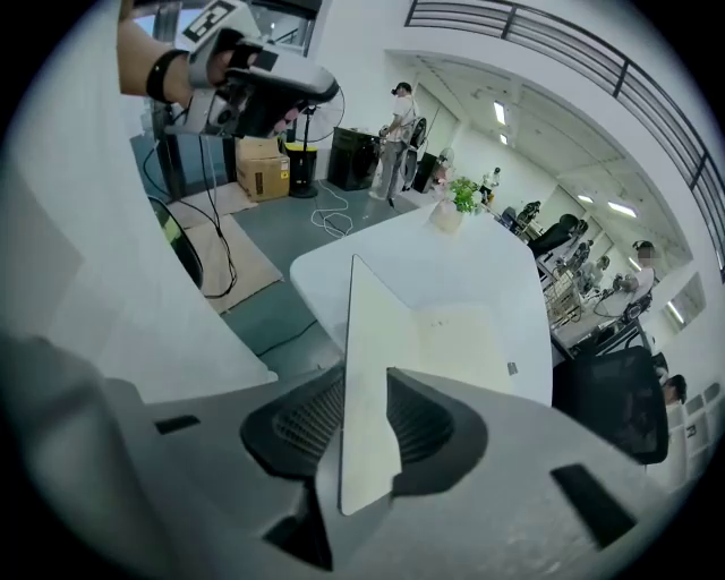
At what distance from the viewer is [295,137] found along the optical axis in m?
2.01

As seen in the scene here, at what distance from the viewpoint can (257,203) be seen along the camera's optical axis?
167.1cm

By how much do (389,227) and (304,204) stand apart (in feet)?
5.95

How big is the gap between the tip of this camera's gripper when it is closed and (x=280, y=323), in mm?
989

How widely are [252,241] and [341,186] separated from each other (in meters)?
1.74

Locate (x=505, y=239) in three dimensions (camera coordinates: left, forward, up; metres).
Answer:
(-0.757, 0.733, 0.235)

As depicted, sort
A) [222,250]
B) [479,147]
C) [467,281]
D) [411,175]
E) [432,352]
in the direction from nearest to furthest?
[432,352] < [467,281] < [222,250] < [411,175] < [479,147]

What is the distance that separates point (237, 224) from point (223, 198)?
0.69 meters

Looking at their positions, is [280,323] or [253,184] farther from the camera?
[253,184]

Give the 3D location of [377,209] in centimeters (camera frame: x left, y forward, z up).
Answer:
(-20.3, 228.6, 105.9)

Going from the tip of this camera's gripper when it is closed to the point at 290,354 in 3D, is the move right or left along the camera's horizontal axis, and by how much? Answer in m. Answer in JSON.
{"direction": "left", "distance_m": 0.396}

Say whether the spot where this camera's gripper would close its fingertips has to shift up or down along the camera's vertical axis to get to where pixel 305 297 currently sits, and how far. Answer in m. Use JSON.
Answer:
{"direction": "up", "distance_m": 0.032}

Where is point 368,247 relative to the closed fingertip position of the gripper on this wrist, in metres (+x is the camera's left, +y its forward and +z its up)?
(-0.018, 0.257, 0.132)

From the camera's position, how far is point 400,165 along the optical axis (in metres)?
2.02

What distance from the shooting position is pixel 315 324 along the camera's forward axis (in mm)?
998

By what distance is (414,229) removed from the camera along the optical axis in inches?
18.69

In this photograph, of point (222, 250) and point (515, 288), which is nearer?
point (515, 288)

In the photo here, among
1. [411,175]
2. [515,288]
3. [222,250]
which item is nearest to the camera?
[515,288]

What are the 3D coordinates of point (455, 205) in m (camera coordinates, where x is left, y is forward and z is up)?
(-0.296, 0.477, 0.250)

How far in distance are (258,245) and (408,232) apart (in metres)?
1.32

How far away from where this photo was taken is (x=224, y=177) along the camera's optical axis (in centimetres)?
180.5

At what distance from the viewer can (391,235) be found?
422 millimetres

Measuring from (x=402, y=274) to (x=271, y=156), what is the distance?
214.5 centimetres

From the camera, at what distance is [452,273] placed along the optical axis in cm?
38.5

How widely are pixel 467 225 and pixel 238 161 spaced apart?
2.48m

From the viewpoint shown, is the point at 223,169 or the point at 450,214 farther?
the point at 223,169

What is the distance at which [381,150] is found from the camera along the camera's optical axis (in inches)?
86.52
